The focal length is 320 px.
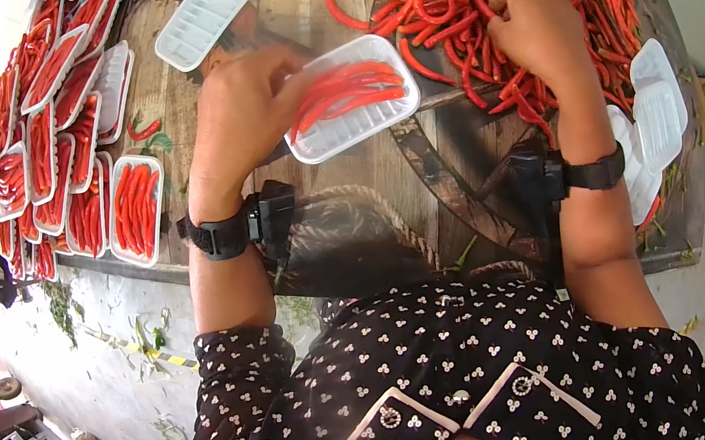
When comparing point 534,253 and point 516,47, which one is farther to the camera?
point 534,253

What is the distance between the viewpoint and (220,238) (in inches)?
9.41

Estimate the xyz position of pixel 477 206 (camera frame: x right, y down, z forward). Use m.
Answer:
(0.126, -0.013, 0.304)

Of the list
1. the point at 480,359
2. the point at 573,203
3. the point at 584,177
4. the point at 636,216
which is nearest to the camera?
the point at 480,359

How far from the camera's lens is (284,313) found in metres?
1.10

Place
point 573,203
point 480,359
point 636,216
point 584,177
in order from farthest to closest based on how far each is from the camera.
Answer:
point 636,216
point 573,203
point 584,177
point 480,359

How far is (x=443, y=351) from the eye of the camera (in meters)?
0.20

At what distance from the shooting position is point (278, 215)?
27.2cm

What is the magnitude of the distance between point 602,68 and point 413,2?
23.4 centimetres

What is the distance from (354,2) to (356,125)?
0.15 m

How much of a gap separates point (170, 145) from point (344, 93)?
215 millimetres

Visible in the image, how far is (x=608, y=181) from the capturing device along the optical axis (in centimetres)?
19.3

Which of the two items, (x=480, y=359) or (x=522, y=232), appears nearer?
(x=480, y=359)

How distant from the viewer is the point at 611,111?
26.2cm

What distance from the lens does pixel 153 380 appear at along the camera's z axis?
3.881ft

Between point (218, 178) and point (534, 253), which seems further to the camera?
point (534, 253)

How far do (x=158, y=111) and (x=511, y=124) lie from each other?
0.41 meters

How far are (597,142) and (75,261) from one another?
698 millimetres

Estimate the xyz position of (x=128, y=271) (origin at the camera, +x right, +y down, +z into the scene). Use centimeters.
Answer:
(-31.0, 7.3, 35.9)

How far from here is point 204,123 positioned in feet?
0.70

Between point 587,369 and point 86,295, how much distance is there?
1.82 meters

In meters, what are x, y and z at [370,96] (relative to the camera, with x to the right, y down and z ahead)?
(0.017, -0.121, 0.295)

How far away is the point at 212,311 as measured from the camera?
0.27 metres
